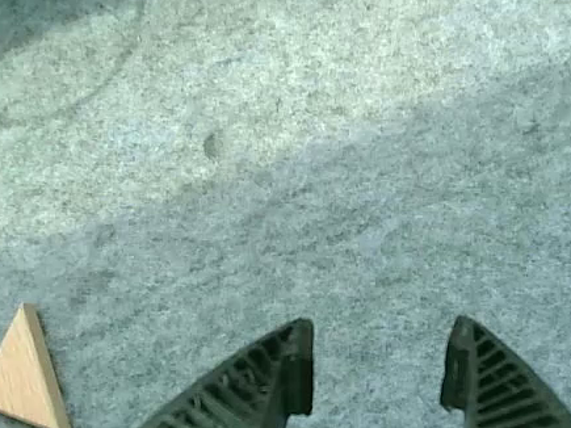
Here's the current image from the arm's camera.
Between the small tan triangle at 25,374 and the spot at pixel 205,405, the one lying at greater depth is the small tan triangle at 25,374.
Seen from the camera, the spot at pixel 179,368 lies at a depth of 0.198 metres.
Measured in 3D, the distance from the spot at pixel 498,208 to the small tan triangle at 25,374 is 0.164 metres.
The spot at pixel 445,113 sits 0.212 metres from the camera.
